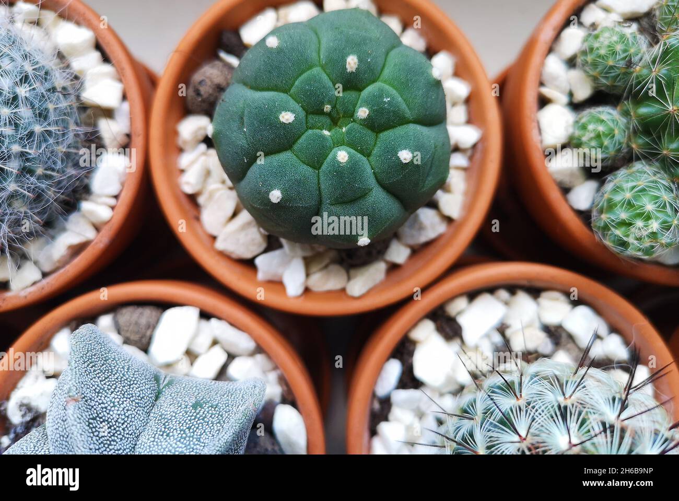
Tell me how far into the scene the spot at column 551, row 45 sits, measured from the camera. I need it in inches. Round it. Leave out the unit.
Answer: 5
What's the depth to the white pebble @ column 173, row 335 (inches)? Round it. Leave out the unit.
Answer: 5
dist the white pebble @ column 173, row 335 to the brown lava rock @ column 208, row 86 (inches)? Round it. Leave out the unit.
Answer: 2
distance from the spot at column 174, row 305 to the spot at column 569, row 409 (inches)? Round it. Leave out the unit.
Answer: 3
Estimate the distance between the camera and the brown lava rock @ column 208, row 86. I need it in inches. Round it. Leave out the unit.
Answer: 5
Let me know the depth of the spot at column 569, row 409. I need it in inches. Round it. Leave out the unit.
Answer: 4
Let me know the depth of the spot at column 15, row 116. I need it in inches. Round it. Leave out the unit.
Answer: 4
